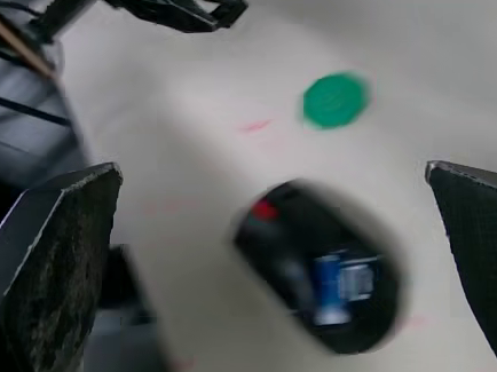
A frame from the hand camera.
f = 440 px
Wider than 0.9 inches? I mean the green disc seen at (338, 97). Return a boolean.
true
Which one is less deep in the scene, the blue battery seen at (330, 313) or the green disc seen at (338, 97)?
the blue battery
